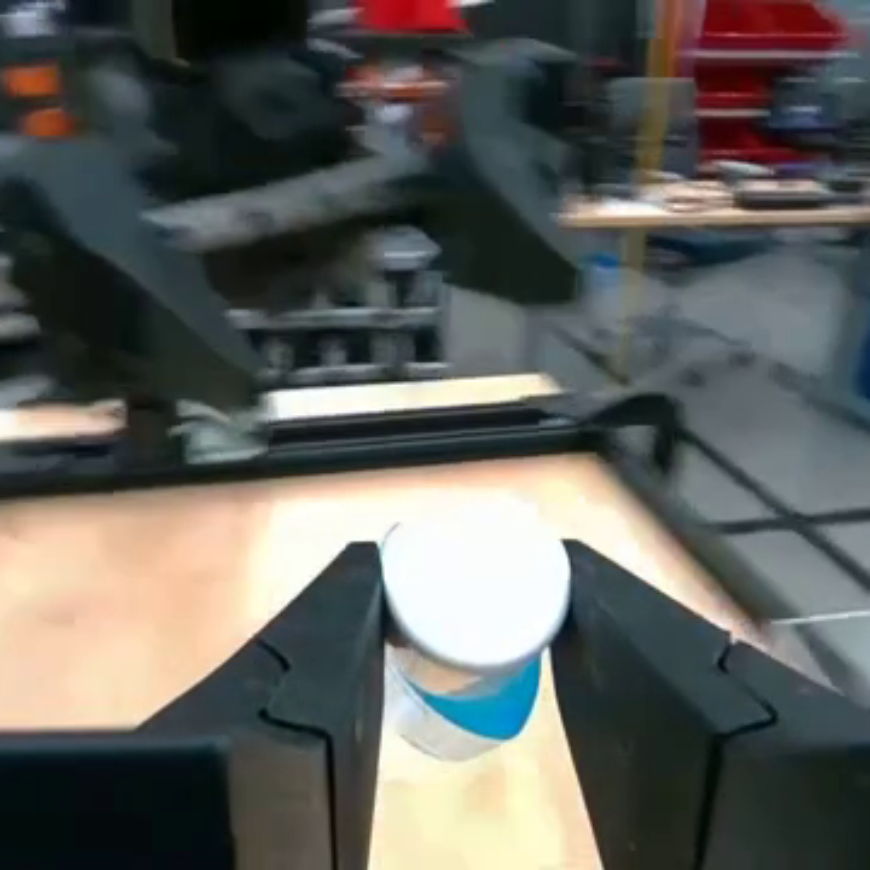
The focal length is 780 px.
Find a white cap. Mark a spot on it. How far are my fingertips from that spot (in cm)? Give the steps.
Where the fingertips would meet: at (463, 573), depth ≈ 10.9 cm
White cap: at (477, 569), depth ≈ 9.2 cm
Forward = object depth − fingertip depth = 9.2 − 10.9 = -1.7 cm
Right of the fingertips ≈ 0.0 cm
Down from the fingertips ≈ -0.3 cm
Distance = √(forward² + right² + down²) = √((-1.7)² + 0.0² + (-0.3)²) = 1.7 cm
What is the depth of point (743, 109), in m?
4.430
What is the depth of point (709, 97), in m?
4.492
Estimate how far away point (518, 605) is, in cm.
9.0
